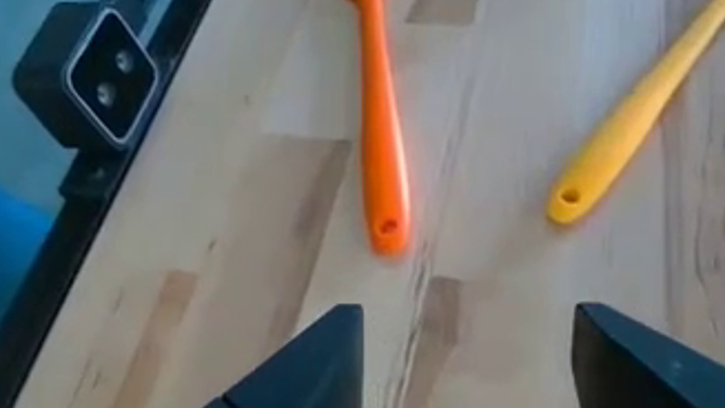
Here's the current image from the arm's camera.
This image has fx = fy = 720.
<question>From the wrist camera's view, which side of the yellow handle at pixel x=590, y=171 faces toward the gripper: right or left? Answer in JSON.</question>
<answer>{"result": "left"}</answer>
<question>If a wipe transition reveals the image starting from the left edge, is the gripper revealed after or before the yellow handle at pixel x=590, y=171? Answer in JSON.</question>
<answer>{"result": "before"}</answer>
